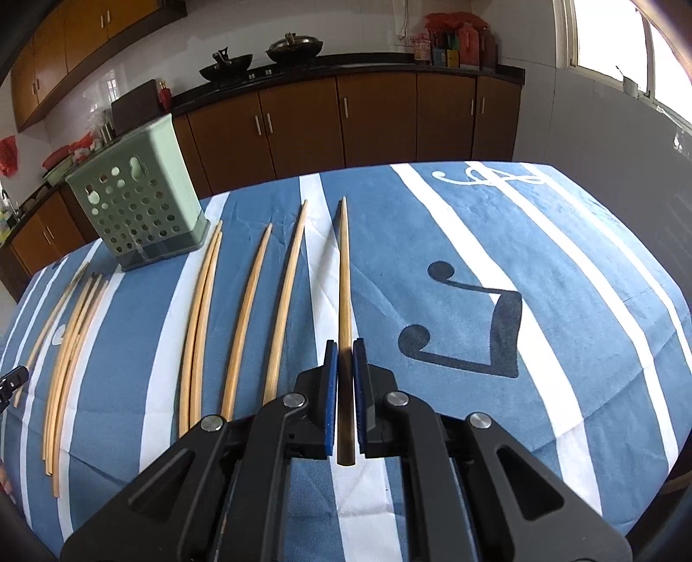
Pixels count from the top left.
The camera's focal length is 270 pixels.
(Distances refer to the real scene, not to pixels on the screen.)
Measured point to point, point column 450, row 304 and point column 160, row 443 are 0.224 m apart.
Taking depth into account, point column 503, row 216 and point column 270, row 123 are 1.233 m apart.
Point column 501, row 323 and point column 270, row 123 differ in depth, and the closer of them is point column 501, row 323.
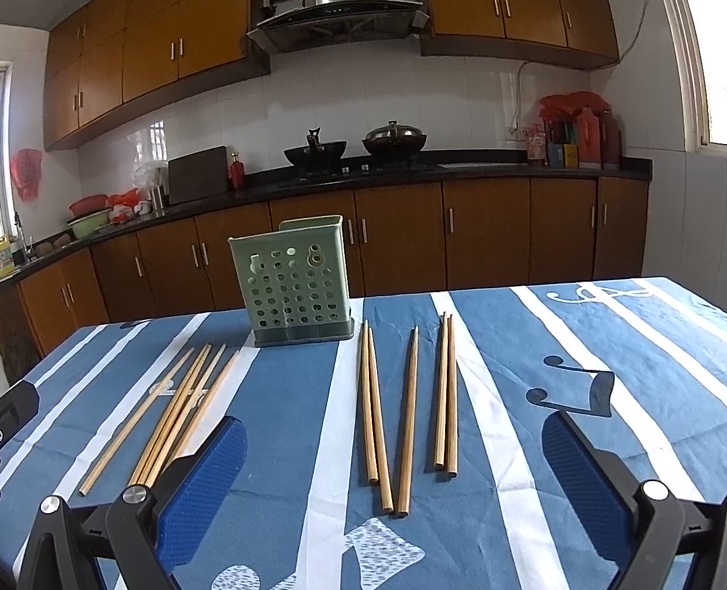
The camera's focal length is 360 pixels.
Measured point to point, point column 640, row 453 and point column 186, row 181 are 2.327 m apart.
Taking depth into account, point column 622, row 137 and point column 388, row 318 are 2.032 m apart.
Point column 640, row 453 and point column 482, row 306 differ in depth, and the closer of them is point column 640, row 453.
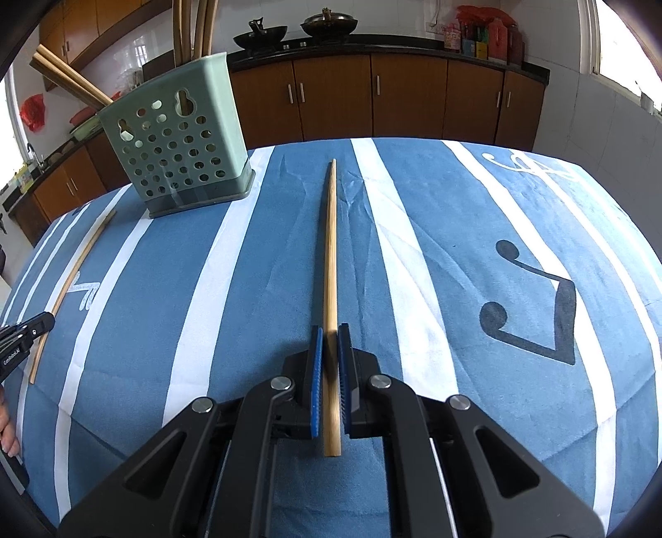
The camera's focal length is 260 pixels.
Measured point to point, point column 137, row 251 and point column 339, row 487 are 0.257 m apart.
Taking depth into account, point column 548, row 247 and point column 446, row 253 are 0.110 m apart.
Point column 322, row 356 and point column 548, row 247 differ in depth, and the closer of them is point column 322, row 356.
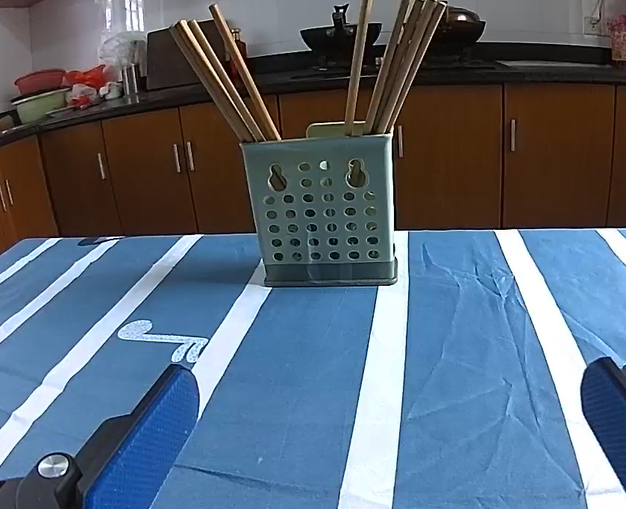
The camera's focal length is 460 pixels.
Measured point to point, point column 306, row 472 and point column 242, row 222 are 1.523 m apart.
Taking depth into account, point column 483, row 475 and point column 97, row 263 are 0.505 m apart.
Point column 483, row 475 and point column 596, row 255 differ in depth, and the closer of them is point column 483, row 475.
